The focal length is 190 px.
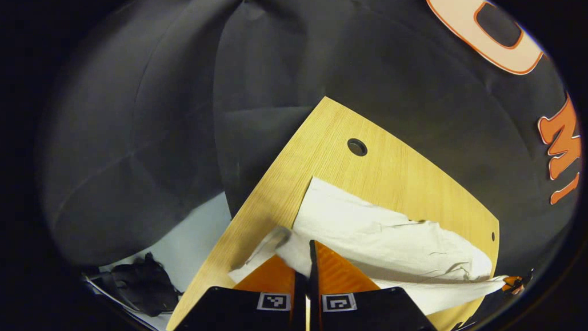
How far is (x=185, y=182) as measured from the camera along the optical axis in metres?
0.616

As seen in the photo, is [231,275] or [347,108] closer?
[231,275]

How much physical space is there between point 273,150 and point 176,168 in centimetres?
35.1

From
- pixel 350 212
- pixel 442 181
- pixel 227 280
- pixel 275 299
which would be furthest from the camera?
pixel 442 181

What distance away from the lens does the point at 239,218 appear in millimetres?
288

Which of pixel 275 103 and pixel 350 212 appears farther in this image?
pixel 275 103

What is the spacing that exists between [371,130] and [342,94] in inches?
6.19

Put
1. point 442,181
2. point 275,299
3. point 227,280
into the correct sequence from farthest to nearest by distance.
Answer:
point 442,181, point 227,280, point 275,299

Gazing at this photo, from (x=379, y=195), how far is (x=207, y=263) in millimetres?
390

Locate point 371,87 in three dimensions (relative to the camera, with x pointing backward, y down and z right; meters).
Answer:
(-0.426, -0.243, 0.210)

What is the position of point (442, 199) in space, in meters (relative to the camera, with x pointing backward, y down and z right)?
(-0.447, 0.131, 0.484)

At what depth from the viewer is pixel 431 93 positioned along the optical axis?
1.074 feet

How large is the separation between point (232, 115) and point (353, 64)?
364mm

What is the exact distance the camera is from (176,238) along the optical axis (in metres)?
0.771

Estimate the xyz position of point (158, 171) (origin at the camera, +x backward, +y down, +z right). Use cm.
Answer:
(-45.5, 2.3, -42.3)

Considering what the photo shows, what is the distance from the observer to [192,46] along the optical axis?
25.4 centimetres

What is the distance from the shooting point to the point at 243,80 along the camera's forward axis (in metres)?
0.409

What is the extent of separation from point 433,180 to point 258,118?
2.036 ft

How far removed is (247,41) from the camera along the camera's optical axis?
0.316 metres

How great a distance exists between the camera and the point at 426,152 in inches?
20.28

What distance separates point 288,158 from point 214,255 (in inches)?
10.26

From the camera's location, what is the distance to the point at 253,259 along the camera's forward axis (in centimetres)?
24.1
